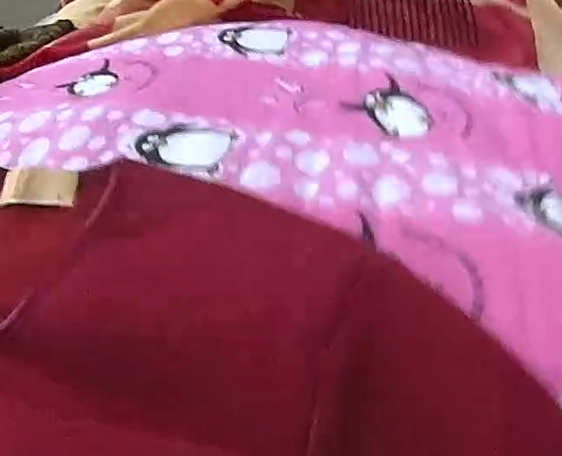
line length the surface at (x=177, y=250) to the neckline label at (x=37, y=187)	9 cm
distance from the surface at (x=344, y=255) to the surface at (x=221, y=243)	5 cm
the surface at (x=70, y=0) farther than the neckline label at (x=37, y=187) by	24 cm
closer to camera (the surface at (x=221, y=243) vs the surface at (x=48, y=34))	the surface at (x=221, y=243)
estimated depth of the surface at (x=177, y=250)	20 cm
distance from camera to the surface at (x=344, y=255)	18 cm
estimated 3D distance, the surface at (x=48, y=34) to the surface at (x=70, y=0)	9 cm
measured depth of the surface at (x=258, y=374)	16 cm
